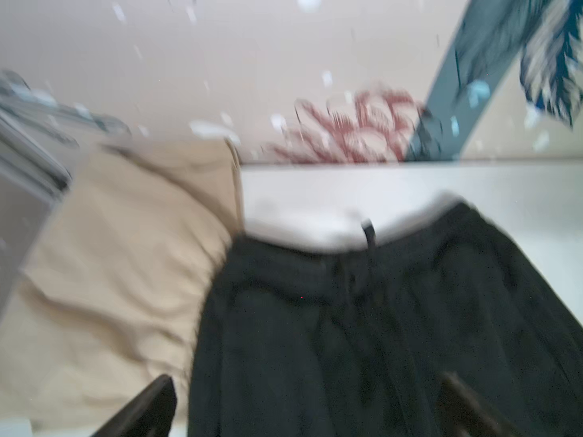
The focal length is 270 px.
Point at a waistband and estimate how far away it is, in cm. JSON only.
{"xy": [302, 273], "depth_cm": 28.9}
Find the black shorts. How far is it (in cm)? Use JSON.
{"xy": [331, 340], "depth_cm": 29.2}
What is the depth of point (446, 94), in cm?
33.7
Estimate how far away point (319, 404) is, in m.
0.259
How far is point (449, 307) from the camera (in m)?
0.314
